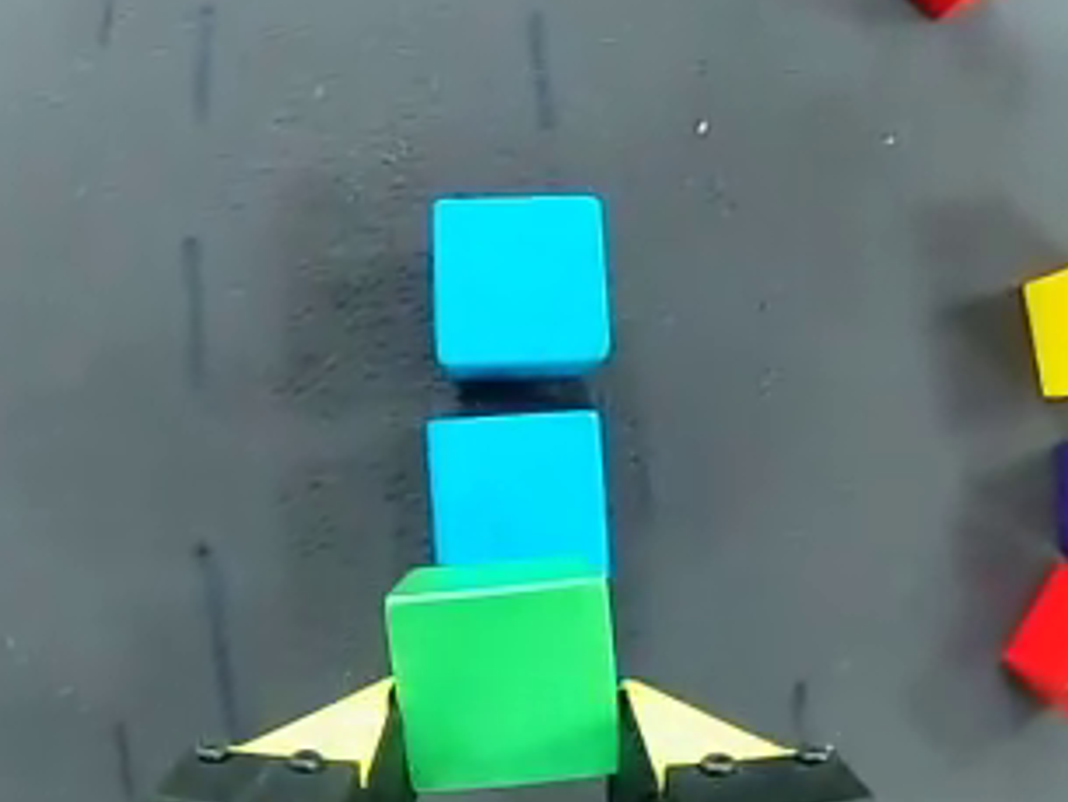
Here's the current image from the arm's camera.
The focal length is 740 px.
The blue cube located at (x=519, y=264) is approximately 30mm in width.
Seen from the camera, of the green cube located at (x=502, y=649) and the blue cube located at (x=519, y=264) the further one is the blue cube.
